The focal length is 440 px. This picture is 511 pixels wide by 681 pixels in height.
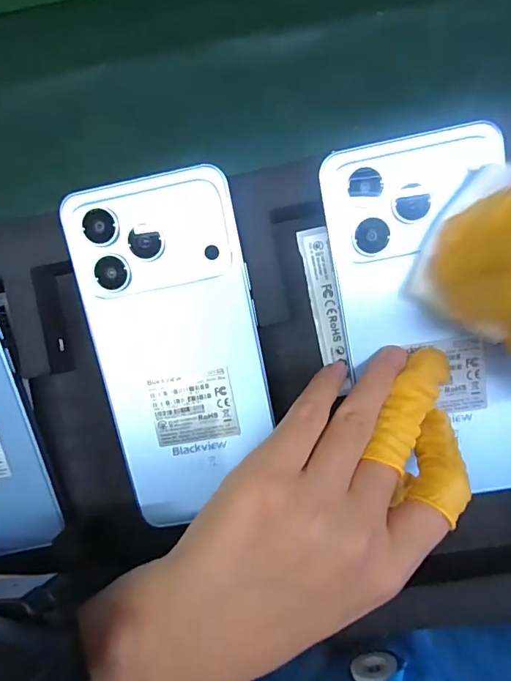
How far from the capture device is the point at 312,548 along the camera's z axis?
14.1cm

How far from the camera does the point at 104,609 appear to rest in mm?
152

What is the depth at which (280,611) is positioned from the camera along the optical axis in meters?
0.142

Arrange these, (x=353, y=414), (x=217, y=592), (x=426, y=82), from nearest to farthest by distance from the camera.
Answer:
1. (x=217, y=592)
2. (x=353, y=414)
3. (x=426, y=82)

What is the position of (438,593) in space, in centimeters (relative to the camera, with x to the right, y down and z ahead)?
(8.6, 11.8, 20.3)

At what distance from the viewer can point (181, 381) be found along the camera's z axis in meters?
0.206

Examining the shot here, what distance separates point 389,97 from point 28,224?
210 millimetres

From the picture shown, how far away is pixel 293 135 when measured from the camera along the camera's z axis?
0.257 metres

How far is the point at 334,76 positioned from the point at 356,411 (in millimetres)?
202

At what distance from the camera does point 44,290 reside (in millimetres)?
214

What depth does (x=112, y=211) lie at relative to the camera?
0.190 metres

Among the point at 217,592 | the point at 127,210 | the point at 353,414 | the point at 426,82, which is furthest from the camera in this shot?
the point at 426,82

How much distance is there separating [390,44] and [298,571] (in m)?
0.276

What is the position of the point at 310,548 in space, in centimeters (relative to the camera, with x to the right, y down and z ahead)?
(1.8, 6.7, 14.1)

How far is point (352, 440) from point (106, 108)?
24.5 centimetres

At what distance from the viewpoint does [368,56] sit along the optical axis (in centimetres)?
25.4

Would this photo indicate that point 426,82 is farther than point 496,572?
Yes

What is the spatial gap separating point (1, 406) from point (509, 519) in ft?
0.842

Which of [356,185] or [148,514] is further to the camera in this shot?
[148,514]

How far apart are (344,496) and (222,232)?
0.388 feet

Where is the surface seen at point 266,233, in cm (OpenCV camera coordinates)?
(0.5, -4.8, 19.8)

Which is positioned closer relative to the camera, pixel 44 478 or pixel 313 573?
pixel 313 573

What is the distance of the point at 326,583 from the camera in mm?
142
